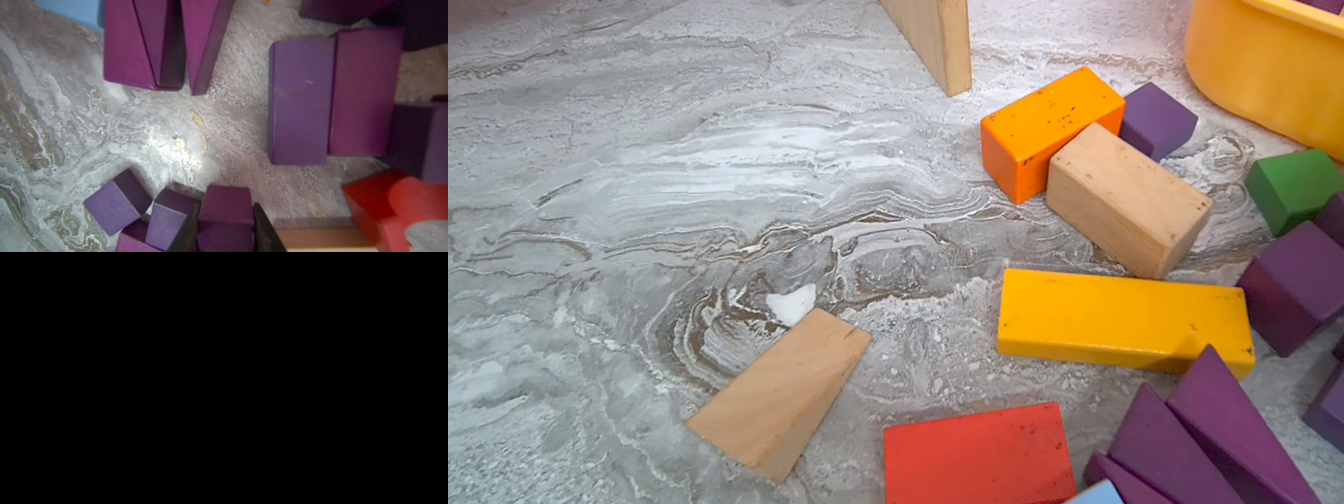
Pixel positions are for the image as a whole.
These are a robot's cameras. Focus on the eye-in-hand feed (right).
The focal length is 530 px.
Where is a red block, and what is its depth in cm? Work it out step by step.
Position in the image: (976, 463)
Endpoints: (885, 483), (1069, 451)
Apparent size = √((1069 - 885)² + (483 - 451)²) = 187 px
Actual size ≈ 6.0 cm
Distance = focal length · actual size / apparent size = 530 · 6.0 / 187 = 17.0 cm
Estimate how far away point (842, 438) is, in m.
0.19
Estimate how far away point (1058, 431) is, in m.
0.17
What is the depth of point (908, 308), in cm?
21.9
